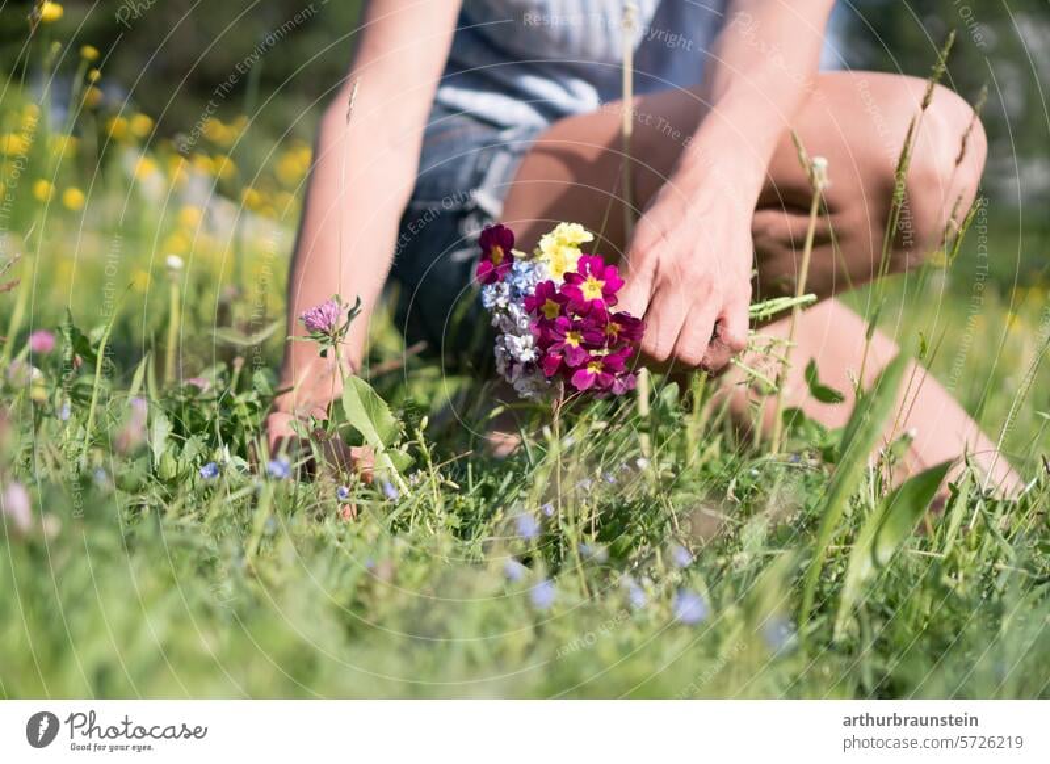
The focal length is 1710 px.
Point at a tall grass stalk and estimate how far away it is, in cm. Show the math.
Position in the image: (899, 202)
Edges: (857, 391), (952, 32)
Apparent size = sqrt((952 - 857)^2 + (391 - 32)^2) = 371 px
Actual size ≈ 20.8 cm
Depth = focal length * actual size / apparent size = 1710 * 20.8 / 371 = 95.9 cm
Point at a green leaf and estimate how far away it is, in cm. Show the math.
Position in the image: (853, 466)
Edges: (798, 621), (903, 351)
Apparent size = sqrt((903 - 798)^2 + (621 - 351)^2) = 290 px
Actual size ≈ 14.9 cm
Depth = focal length * actual size / apparent size = 1710 * 14.9 / 290 = 87.9 cm
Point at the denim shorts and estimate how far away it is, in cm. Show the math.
Position in the image: (452, 230)
Edges: (431, 353), (475, 117)
Apparent size = sqrt((475 - 431)^2 + (353 - 117)^2) = 240 px
Actual size ≈ 18.8 cm
Depth = focal length * actual size / apparent size = 1710 * 18.8 / 240 = 133.9 cm
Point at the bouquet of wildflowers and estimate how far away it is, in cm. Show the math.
Position in the image: (557, 314)
Edges: (494, 226), (614, 394)
Apparent size = sqrt((614 - 494)^2 + (394 - 226)^2) = 206 px
Actual size ≈ 11.4 cm
Depth = focal length * actual size / apparent size = 1710 * 11.4 / 206 = 94.6 cm
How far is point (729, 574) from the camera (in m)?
0.905
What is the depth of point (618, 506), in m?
0.982
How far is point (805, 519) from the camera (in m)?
0.965
